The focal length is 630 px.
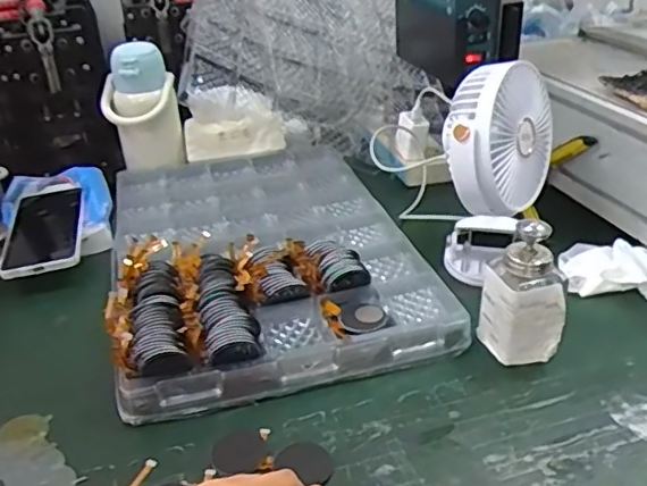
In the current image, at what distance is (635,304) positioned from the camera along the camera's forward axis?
60.8 cm

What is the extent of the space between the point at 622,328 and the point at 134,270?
449mm

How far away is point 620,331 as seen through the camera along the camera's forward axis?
0.576 meters

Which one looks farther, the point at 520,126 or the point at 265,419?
the point at 520,126

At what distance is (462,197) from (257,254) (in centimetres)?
20.9

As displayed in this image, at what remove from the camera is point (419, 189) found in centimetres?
81.8

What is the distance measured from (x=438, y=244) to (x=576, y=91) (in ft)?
0.728

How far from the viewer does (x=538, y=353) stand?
52.8 cm

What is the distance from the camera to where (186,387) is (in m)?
0.495

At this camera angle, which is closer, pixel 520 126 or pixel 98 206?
pixel 520 126

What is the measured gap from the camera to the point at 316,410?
497 mm

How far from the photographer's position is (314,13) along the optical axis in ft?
3.007

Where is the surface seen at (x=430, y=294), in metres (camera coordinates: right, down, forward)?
(0.103, 0.050, 0.609)

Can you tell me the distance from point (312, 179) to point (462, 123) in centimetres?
27.0

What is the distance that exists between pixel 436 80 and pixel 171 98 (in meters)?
0.360

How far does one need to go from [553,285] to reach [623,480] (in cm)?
15.0

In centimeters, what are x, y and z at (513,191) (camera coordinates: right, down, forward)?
(19.0, -5.2, 63.4)

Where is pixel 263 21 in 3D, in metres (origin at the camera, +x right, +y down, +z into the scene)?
(-0.077, -0.287, 0.820)

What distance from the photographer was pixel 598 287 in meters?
0.616

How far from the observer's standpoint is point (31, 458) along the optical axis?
1.533 ft

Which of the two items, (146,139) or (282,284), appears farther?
(146,139)

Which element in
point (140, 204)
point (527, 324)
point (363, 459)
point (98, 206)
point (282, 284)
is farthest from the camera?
point (140, 204)

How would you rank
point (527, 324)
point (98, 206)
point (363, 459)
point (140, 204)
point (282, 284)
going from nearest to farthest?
1. point (363, 459)
2. point (527, 324)
3. point (282, 284)
4. point (98, 206)
5. point (140, 204)
